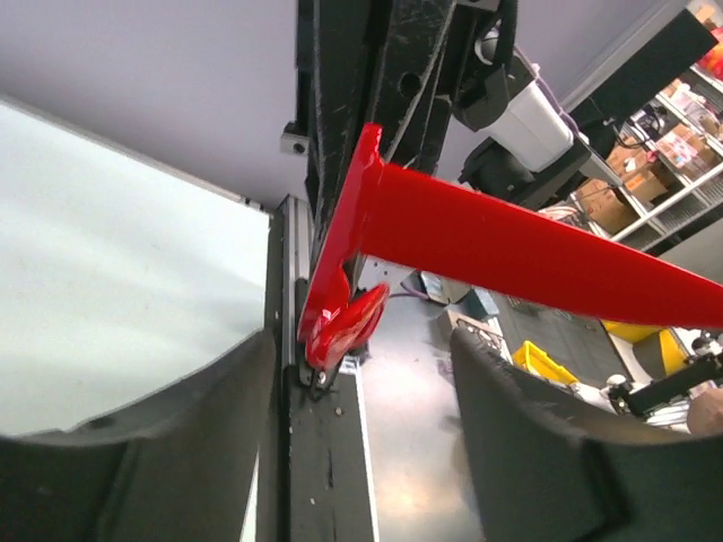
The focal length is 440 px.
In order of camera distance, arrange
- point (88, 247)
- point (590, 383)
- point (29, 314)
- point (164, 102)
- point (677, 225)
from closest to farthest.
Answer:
point (29, 314), point (88, 247), point (164, 102), point (590, 383), point (677, 225)

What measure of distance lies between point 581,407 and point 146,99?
2.630 feet

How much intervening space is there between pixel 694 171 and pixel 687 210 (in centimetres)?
32.8

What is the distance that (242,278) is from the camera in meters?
0.691

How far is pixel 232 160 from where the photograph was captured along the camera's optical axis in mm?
808

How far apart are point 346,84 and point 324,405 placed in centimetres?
53.8

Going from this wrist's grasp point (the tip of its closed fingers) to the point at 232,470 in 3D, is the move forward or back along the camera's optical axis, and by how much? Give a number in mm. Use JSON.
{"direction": "back", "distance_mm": 47}

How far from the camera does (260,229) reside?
2.570 feet

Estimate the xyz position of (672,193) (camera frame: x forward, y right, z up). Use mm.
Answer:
(3526, 2481, 653)

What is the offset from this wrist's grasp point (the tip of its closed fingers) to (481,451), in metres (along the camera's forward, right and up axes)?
(-0.039, 0.031, -0.027)

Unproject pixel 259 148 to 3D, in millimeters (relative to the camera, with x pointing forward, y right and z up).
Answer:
(798, -192, 228)

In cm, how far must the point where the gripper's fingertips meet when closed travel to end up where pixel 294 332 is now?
54.7

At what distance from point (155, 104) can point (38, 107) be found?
17.5 cm

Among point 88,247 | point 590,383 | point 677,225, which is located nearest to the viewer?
point 88,247

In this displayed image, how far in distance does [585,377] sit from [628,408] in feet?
7.391

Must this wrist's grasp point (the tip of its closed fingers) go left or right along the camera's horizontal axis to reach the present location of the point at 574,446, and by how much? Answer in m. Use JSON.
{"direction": "right", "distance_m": 0.030}

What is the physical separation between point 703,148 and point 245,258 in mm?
3934

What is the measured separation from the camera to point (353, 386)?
687mm

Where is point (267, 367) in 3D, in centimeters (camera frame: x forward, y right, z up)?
(13.8, -3.1, -2.9)

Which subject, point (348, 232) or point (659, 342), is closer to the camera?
point (348, 232)

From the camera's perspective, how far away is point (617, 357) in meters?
3.636

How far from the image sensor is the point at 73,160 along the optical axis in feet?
2.058

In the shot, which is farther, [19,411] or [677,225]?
[677,225]

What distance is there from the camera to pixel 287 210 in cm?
86.7

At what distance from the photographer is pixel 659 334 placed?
367.5cm

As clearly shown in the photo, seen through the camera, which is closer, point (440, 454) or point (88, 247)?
point (88, 247)

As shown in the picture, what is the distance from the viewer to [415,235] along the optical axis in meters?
0.088
